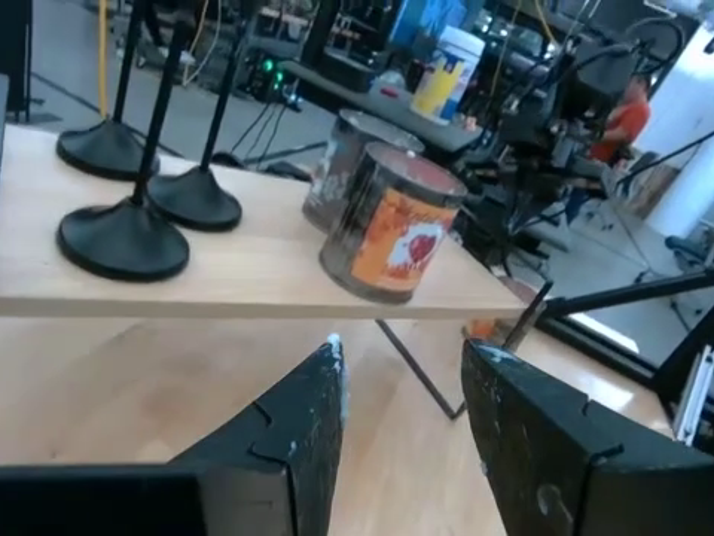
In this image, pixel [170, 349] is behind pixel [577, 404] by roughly 0.364 m.
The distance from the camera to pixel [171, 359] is 0.426 m.
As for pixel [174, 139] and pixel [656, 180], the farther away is pixel [656, 180].
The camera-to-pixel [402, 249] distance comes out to 0.323 m.
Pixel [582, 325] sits 0.830 m from the camera.
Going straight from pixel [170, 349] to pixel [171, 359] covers 0.014 m.
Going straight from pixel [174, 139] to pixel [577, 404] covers 3.238 m.
